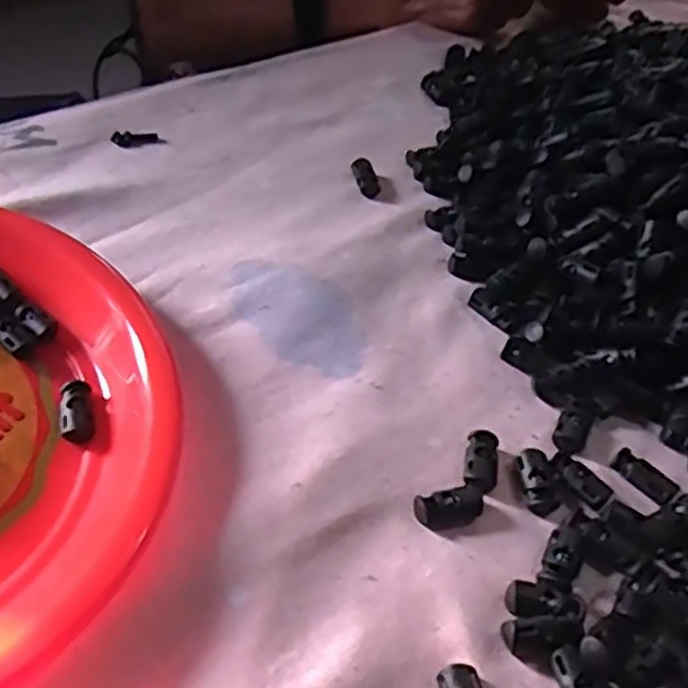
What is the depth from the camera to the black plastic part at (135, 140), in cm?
48.5
